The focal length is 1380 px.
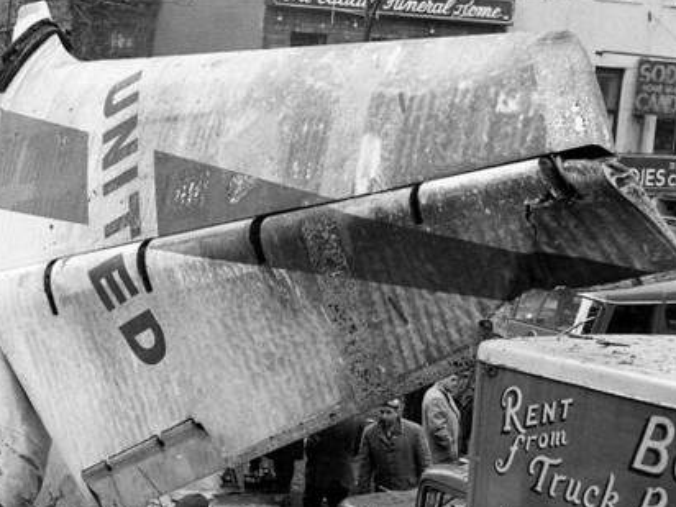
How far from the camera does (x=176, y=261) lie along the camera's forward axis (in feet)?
23.8

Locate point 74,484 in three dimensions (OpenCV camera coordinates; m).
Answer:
(-1.59, 1.40, 8.19)

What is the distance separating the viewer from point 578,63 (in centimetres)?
665

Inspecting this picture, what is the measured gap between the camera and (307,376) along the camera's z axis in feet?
23.2

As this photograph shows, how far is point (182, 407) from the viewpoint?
7.39 m

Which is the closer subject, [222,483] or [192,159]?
[192,159]

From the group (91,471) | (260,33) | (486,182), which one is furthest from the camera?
(260,33)

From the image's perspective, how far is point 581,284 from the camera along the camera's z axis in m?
6.60

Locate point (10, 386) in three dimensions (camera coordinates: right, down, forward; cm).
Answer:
(-198, 80, 820)

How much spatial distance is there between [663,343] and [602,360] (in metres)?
0.78

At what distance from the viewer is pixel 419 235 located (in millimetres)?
6661

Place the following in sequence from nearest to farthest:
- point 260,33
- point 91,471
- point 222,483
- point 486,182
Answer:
1. point 486,182
2. point 91,471
3. point 222,483
4. point 260,33

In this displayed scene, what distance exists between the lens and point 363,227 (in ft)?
22.1

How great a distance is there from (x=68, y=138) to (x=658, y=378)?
12.7ft

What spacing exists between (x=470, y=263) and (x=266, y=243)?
1038mm

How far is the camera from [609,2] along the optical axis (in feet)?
111

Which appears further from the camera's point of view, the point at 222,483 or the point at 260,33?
the point at 260,33

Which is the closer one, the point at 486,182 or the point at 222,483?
the point at 486,182

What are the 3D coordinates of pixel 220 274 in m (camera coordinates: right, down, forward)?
(-0.61, 0.11, 7.13)

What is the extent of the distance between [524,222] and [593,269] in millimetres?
389

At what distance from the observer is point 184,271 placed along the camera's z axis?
7250 mm

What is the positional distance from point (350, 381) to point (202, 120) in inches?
65.8

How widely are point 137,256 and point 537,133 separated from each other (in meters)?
2.28
